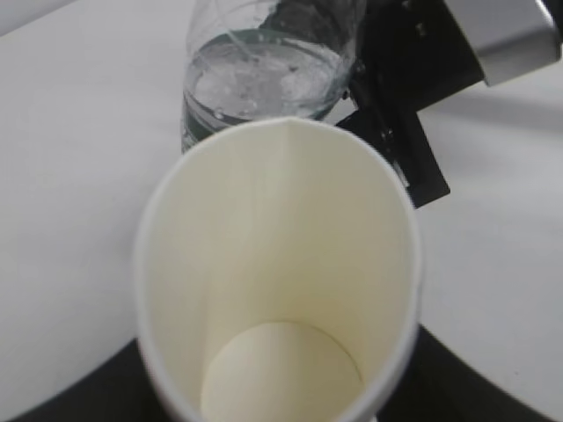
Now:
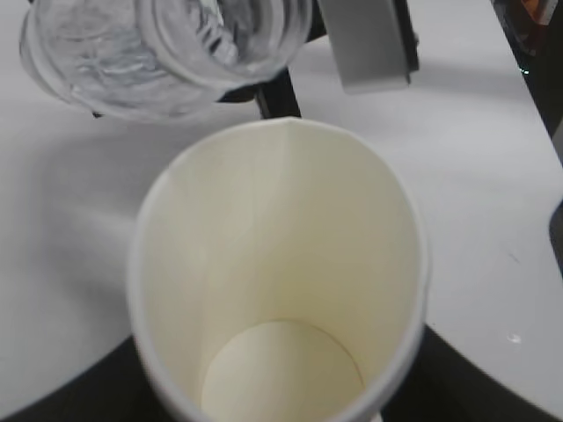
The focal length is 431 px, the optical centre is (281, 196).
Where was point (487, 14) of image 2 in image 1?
out of view
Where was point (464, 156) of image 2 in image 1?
[546, 196]
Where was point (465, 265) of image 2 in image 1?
[549, 312]
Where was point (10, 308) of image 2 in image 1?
[105, 314]
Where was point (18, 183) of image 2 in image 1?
[113, 197]
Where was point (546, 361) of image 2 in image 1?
out of view
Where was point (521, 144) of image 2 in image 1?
out of view
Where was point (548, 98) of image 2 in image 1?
out of view
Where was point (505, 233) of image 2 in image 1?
out of view
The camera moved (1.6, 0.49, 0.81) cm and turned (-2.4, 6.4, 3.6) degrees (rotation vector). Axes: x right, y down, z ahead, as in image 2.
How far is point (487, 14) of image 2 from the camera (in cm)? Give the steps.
Same point in image 1: out of view, so can't triangulate
Depth ≈ 48.4 cm
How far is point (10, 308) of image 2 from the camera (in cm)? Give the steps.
Same point in image 1: (105, 314)
Lens distortion: small
Corrected for the turn = (105, 314) rotated by (2.4, -6.4, -3.6) degrees = (56, 313)
Disparity in x = 56 - 10 = 46 px
Pixels from centre = 56 - 281 = -225 px
Depth = (focal length × move right - pixels from centre × move ahead) / disparity = (431 × 1.6 - (-225) × 0.81) / 46 = (689.6 - (-182.25)) / 46 = 871.85 / 46 = 19.0 cm
